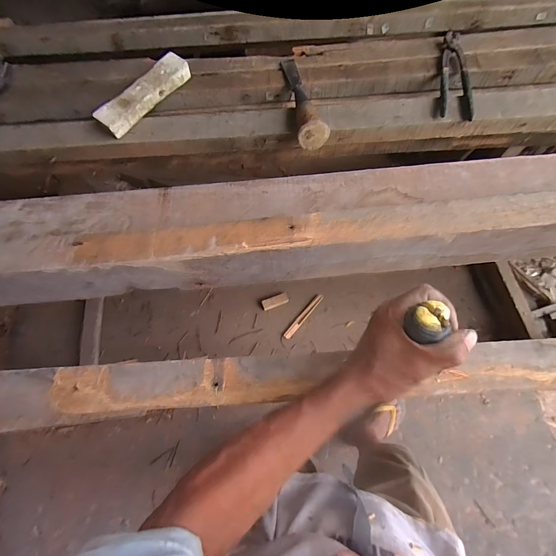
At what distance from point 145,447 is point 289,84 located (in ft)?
4.036

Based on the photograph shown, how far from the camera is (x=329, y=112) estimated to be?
557mm

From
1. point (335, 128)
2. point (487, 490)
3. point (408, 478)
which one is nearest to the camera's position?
point (335, 128)

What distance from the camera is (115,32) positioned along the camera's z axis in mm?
608

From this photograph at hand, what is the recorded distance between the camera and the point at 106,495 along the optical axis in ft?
3.584

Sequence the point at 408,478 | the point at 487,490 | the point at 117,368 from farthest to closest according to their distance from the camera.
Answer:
the point at 487,490 → the point at 408,478 → the point at 117,368

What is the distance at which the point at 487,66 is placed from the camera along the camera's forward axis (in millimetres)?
575

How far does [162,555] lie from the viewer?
242 millimetres

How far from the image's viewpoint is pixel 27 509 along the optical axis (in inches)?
41.77

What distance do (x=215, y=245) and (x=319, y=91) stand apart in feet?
1.279

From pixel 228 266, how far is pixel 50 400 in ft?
0.916

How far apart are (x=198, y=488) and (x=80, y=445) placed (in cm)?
112.3

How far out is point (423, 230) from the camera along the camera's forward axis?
42.8cm

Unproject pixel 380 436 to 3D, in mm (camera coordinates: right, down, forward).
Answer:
(360, 556, 1085)

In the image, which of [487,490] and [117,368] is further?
[487,490]

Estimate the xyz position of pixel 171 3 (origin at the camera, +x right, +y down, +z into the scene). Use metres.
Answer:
(-0.441, -1.135, 1.280)

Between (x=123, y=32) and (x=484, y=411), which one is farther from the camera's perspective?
(x=484, y=411)

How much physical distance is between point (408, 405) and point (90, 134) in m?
1.239

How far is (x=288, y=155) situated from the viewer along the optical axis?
0.608m

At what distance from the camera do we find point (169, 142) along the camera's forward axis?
55.8 cm

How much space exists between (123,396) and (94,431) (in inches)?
38.68

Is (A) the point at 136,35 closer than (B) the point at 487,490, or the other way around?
(A) the point at 136,35

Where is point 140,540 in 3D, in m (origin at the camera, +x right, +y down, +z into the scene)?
(-0.114, 0.218, 0.257)
